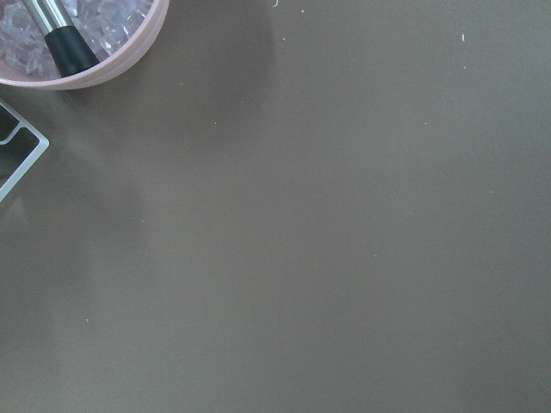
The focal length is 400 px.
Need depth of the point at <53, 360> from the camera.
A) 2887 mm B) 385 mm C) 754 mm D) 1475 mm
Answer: B
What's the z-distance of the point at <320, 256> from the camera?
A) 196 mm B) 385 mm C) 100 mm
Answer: B
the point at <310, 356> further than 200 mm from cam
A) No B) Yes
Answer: B
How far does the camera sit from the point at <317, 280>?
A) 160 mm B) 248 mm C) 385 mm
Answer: C
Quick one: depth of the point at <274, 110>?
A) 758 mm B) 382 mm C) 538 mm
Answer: B
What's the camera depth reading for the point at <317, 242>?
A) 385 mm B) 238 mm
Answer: A
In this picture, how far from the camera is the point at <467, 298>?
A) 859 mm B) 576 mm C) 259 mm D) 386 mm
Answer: D
